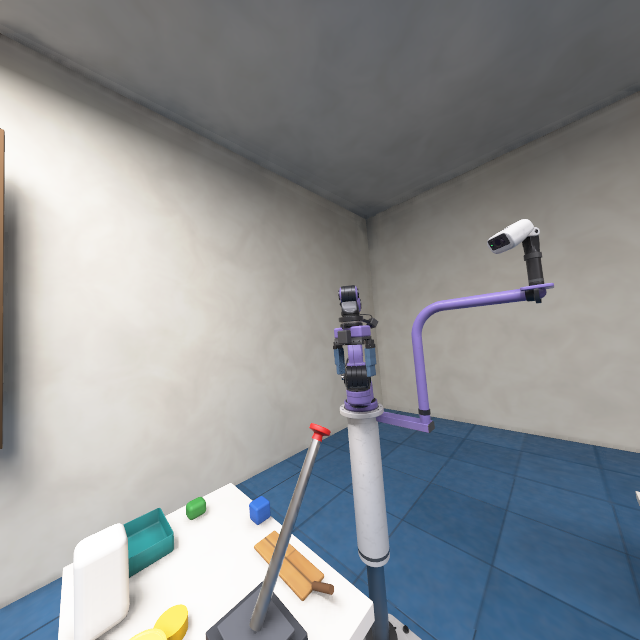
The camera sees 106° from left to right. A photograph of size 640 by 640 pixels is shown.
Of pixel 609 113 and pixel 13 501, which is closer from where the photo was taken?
pixel 13 501

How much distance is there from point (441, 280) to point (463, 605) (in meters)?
3.040

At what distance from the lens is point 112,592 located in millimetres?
528

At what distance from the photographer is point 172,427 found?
72.33 inches

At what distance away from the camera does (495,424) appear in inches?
113.28

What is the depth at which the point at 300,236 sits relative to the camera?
2.998 metres

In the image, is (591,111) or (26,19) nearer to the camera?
(26,19)

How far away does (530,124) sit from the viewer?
239.7 cm

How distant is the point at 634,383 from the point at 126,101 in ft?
15.974

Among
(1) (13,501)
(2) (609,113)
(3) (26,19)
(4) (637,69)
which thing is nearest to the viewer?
(1) (13,501)

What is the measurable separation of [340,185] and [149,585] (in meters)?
3.586

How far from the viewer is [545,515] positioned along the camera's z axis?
1.545 meters

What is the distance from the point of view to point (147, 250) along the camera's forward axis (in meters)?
1.838

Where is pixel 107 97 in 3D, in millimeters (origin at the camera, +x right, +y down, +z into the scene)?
(-1557, -1630, 1758)

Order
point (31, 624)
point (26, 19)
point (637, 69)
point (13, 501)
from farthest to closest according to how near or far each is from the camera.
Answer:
point (637, 69), point (26, 19), point (13, 501), point (31, 624)

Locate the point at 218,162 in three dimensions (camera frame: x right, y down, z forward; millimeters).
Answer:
(-983, -1525, 2322)

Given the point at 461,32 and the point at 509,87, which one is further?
the point at 509,87

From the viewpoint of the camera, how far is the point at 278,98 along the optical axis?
1940 millimetres

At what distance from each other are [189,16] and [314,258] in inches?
82.82

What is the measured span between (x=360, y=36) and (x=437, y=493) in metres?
3.254

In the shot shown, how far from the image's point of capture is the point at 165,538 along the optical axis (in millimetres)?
704

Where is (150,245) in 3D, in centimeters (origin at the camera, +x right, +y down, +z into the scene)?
(-131.1, -57.6, 185.5)

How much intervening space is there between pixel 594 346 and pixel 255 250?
11.416 ft
